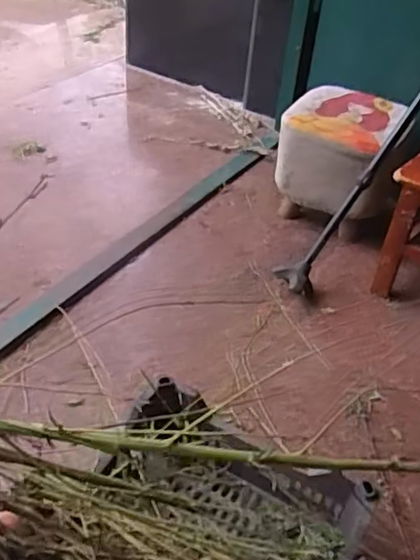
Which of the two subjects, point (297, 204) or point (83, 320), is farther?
point (297, 204)

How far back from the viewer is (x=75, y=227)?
1199 millimetres

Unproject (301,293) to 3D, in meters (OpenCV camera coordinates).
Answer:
(0.167, 0.023, 1.120)

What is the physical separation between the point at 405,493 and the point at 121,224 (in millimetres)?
700

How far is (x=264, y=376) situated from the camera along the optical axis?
101.3 centimetres

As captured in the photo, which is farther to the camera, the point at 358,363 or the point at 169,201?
the point at 169,201

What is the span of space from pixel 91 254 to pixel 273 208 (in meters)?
0.404

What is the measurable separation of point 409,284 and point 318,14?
25.83 inches

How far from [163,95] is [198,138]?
0.225 m

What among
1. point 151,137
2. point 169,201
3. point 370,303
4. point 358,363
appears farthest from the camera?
point 151,137

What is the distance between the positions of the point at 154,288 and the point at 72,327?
0.178 meters

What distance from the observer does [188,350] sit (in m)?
1.049

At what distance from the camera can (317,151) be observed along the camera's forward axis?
3.781ft

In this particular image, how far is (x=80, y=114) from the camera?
1.575 meters

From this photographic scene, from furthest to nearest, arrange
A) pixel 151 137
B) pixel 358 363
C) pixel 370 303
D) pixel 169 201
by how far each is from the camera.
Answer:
pixel 151 137 → pixel 169 201 → pixel 370 303 → pixel 358 363

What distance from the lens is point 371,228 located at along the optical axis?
4.151ft

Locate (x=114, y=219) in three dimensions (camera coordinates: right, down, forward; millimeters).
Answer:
(-191, -123, 1236)

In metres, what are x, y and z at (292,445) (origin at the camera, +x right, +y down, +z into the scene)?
(0.124, 0.247, 0.936)

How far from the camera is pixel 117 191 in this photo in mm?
1338

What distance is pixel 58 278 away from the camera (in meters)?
1.091

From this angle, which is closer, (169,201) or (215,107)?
(169,201)

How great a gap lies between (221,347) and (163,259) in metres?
0.223

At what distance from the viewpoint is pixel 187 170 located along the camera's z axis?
141.1cm
